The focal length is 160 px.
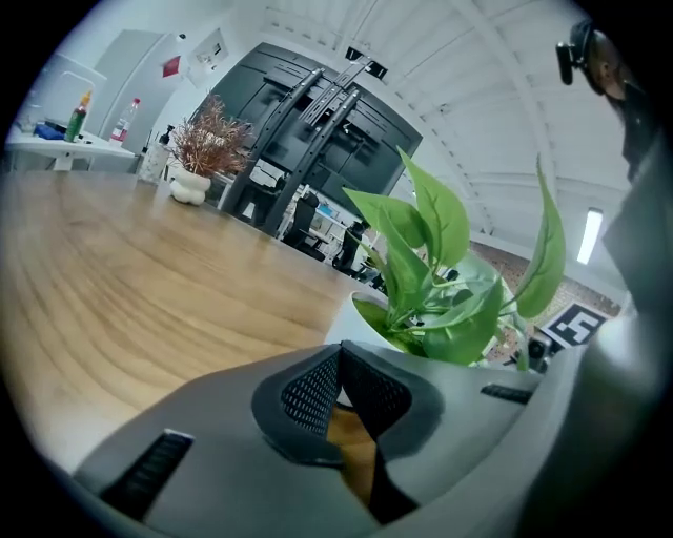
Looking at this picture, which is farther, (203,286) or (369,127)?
(369,127)

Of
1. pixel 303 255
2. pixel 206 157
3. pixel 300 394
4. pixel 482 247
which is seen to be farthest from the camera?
pixel 482 247

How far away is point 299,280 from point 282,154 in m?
0.644

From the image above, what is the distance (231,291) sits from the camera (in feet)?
0.578

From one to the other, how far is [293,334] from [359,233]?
234.9cm

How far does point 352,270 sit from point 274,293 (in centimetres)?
232.8

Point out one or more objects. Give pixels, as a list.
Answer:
- flower pot (350, 318)

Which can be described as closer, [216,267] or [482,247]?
[216,267]

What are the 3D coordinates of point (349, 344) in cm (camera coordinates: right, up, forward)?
(0.8, -5.2, 10.2)

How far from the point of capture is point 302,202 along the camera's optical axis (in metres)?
1.910

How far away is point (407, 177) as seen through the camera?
3.385 meters

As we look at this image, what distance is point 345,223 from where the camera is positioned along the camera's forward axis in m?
3.856

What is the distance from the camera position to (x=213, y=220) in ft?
1.120

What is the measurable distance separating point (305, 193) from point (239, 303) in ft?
6.898

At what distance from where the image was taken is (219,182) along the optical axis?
6.100ft

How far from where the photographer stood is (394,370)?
6.9cm

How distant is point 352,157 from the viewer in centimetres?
72.0

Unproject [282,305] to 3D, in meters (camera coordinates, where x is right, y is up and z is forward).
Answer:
(-0.080, -0.054, 0.218)
